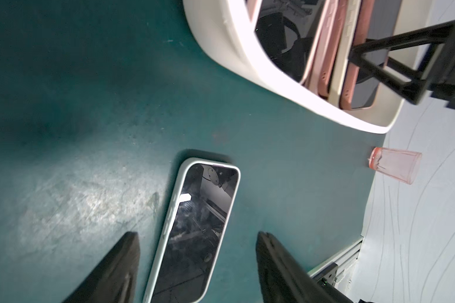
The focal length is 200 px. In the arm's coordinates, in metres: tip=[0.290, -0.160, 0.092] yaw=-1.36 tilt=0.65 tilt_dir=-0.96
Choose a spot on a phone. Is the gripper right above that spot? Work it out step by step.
Phone: at (206, 184)
Spot straight below the gripper: (142, 180)
Gap right in the picture: about 0.059 m
Gap up in the picture: about -0.017 m
Picture right, in the arm's axes = (cos(yaw), sin(yaw)) = (cos(-1.36), sin(-1.36)) = (0.209, -0.978)
Picture up, in the arm's axes = (-sin(yaw), cos(yaw)) = (0.978, 0.209)
Move = gap right * picture right + gap up * picture up = 0.059 * (0.209, -0.978) + (-0.017) * (0.978, 0.209) = (-0.004, -0.061) m
New position = tip + move = (0.290, -0.160) + (-0.004, -0.061) = (0.286, -0.221) m
Distance to move = sqrt((-0.004)^2 + (-0.061)^2) = 0.061 m
Lined up (within 0.02 m)? 0.061 >= 0.02, so no
